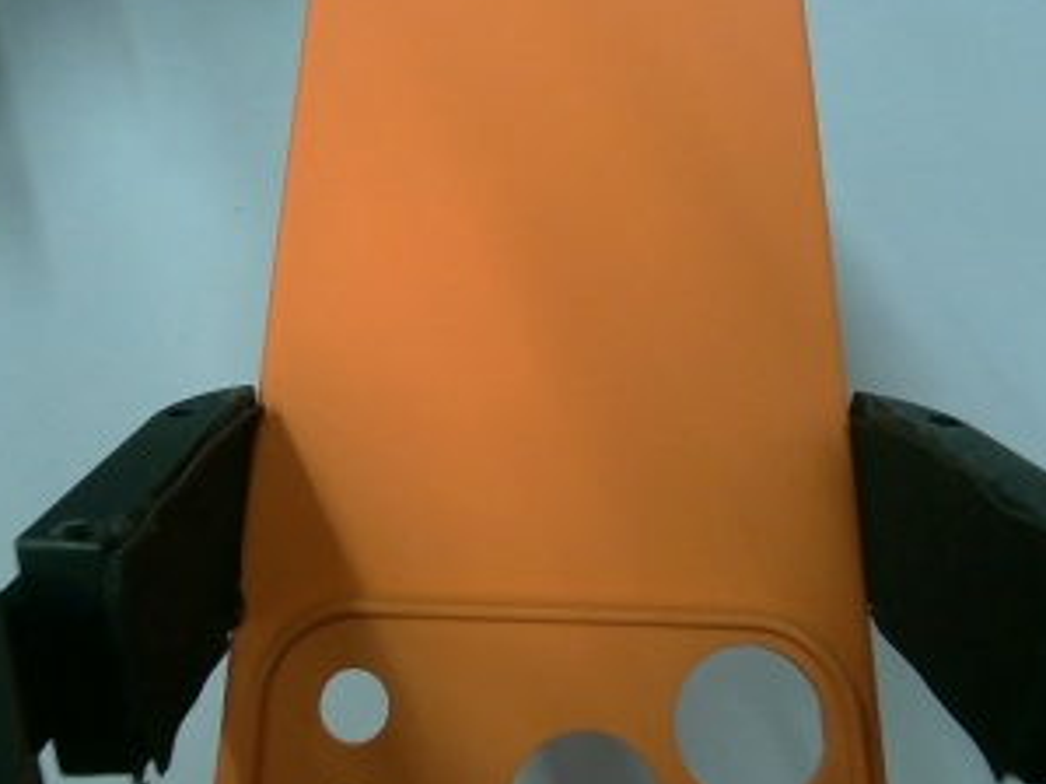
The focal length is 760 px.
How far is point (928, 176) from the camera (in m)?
0.193
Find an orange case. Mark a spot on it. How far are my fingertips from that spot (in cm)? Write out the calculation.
Where the fingertips would meet: pixel (532, 418), depth ≈ 11.2 cm
Orange case: pixel (550, 488), depth ≈ 8.1 cm
Forward = object depth - fingertip depth = 8.1 - 11.2 = -3.1 cm
Right of the fingertips ≈ 0.0 cm
Down from the fingertips ≈ 0.6 cm
Straight-line distance = sqrt(forward^2 + right^2 + down^2) = sqrt((-3.1)^2 + 0.0^2 + 0.6^2) = 3.2 cm
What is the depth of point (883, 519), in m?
0.078
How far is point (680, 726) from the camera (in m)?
0.153
